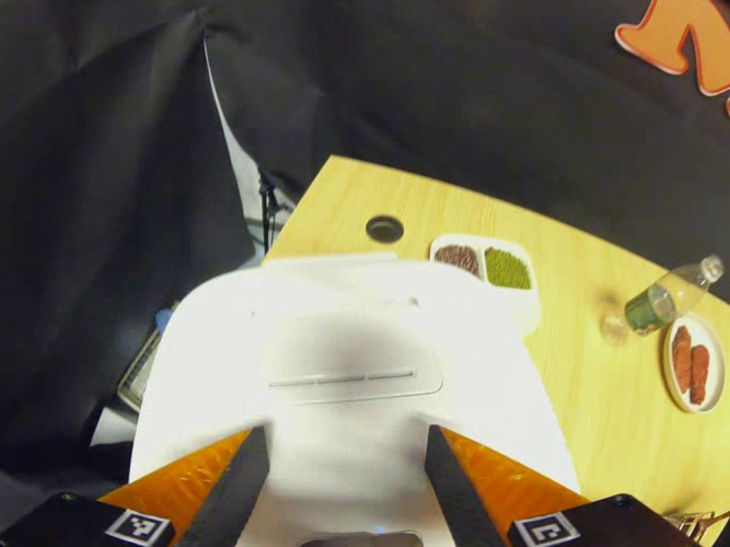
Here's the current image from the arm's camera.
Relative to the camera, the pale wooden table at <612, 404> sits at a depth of 38.2 cm.
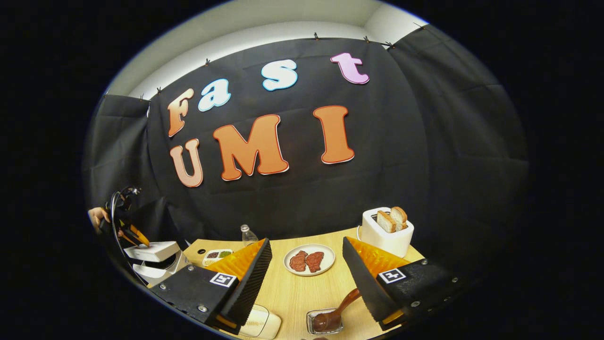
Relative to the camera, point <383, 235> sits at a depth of 36.3 cm.
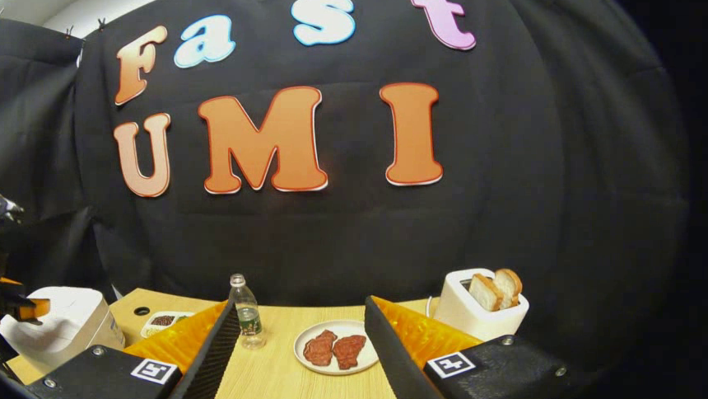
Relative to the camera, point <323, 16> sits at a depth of 61.4 cm.
